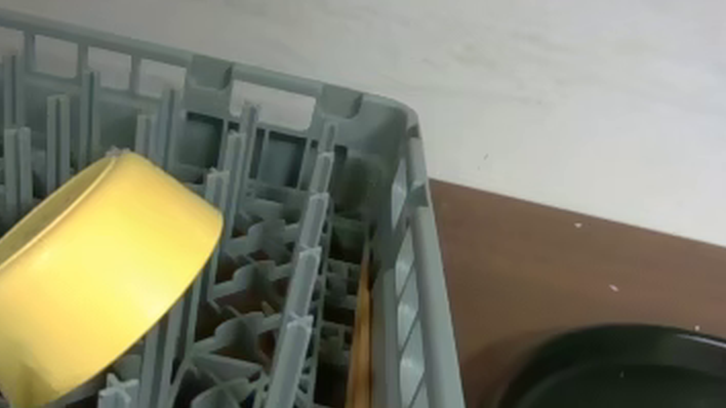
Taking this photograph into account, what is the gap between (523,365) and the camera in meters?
0.392

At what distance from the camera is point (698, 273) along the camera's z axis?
61.8 cm

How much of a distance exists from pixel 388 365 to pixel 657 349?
24.0cm

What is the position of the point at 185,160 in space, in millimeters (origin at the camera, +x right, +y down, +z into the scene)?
(-135, -32, 500)

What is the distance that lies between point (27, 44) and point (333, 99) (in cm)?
23.1

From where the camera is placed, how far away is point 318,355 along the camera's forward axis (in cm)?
36.6

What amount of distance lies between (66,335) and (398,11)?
456 millimetres

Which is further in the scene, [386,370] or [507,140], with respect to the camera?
[507,140]

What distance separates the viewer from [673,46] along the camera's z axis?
1.995 feet

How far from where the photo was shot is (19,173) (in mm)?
381

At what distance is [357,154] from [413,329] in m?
0.248

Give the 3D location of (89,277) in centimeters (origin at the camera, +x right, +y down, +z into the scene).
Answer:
(-9.6, 2.6, 22.6)

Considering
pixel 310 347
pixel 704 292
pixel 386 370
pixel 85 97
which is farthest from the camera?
pixel 704 292

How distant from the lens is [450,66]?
62.3 centimetres

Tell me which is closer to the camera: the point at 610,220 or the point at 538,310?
the point at 538,310

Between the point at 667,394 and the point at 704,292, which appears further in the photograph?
the point at 704,292

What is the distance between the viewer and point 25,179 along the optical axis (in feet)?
1.269

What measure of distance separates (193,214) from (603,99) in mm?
478

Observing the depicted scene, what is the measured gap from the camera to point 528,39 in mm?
610

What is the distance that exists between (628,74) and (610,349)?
28.7cm

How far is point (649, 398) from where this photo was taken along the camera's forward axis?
1.377 feet

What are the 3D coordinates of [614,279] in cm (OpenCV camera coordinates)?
(20.8, 6.4, 56.7)

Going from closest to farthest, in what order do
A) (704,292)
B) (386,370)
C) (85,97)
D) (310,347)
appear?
(386,370) < (310,347) < (85,97) < (704,292)
